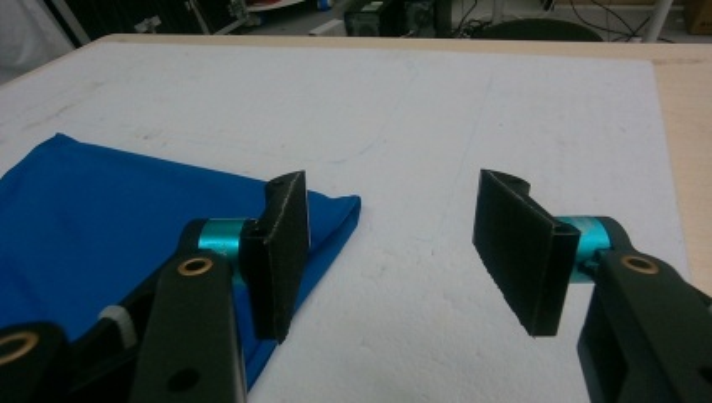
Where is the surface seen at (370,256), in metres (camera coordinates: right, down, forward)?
(0.009, 0.032, 0.213)

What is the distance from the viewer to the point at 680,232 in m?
0.192

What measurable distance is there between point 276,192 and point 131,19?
204.8 centimetres

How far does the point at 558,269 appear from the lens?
0.248 ft

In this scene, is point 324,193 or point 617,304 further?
point 324,193

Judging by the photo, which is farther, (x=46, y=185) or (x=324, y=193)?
(x=46, y=185)

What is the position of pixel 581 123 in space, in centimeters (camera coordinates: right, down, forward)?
(16.8, -5.7, 26.8)

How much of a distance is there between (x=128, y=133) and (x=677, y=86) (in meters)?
0.492

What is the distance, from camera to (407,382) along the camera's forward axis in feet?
0.528

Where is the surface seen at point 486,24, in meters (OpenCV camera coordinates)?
(0.647, -0.875, 1.797)

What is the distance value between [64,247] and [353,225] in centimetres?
20.8

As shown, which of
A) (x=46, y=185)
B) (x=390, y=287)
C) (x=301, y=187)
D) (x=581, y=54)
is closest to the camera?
(x=301, y=187)

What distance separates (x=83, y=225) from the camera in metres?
0.271

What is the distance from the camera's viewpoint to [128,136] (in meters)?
0.366

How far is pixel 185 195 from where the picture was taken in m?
0.274

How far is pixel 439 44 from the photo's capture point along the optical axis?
40.4 centimetres

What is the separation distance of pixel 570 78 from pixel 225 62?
391 millimetres

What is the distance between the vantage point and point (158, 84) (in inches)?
17.79

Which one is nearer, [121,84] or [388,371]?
[388,371]

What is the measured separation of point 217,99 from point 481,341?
352 mm

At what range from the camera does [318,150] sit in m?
0.296

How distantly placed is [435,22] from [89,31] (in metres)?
1.486

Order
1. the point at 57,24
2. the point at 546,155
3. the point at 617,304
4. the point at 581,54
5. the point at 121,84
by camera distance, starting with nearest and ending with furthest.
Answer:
the point at 617,304 < the point at 546,155 < the point at 581,54 < the point at 121,84 < the point at 57,24
